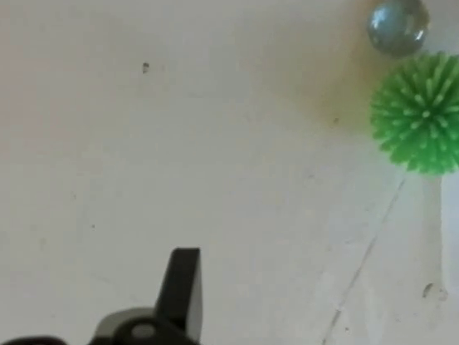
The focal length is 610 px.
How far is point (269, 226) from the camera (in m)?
0.220
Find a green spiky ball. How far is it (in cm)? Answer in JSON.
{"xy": [435, 98], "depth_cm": 18.2}
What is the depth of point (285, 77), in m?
0.200
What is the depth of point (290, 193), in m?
0.215
